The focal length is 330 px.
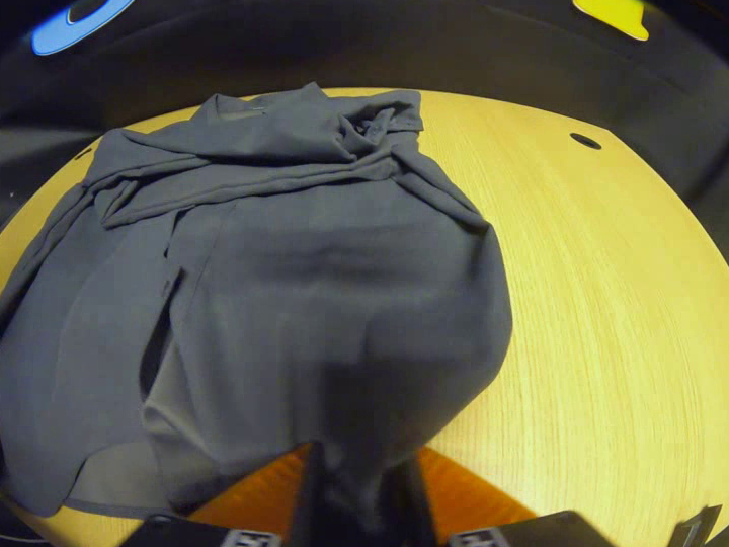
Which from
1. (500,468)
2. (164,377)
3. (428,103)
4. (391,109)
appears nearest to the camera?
(500,468)

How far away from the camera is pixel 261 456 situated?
0.404 feet

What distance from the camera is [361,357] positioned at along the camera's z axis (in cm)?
15.8

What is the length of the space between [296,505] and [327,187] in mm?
251

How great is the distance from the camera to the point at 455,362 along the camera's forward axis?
15.4 centimetres

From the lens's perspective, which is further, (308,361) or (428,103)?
(428,103)

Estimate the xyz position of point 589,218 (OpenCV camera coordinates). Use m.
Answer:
(0.214, -0.068, 0.253)

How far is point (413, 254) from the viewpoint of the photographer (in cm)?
20.4

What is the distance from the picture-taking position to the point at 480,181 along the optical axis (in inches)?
11.14

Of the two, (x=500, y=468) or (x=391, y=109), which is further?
(x=391, y=109)

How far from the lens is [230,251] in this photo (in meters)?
0.21

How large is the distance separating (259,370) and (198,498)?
0.08 metres

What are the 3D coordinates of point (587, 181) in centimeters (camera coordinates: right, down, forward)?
(25.9, -13.2, 30.2)

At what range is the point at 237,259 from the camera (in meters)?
0.20

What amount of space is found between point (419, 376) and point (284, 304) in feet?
0.29

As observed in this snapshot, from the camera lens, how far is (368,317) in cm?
17.3

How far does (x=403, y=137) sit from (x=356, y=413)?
28.3cm

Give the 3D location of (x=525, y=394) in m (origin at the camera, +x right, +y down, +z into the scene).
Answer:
(0.088, 0.071, 0.148)

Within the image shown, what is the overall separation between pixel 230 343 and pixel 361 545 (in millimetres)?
134

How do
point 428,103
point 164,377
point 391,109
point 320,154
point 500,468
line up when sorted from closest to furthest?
point 500,468 → point 164,377 → point 320,154 → point 391,109 → point 428,103

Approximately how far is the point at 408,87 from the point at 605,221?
0.43 meters

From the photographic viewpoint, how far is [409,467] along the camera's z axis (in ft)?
0.34
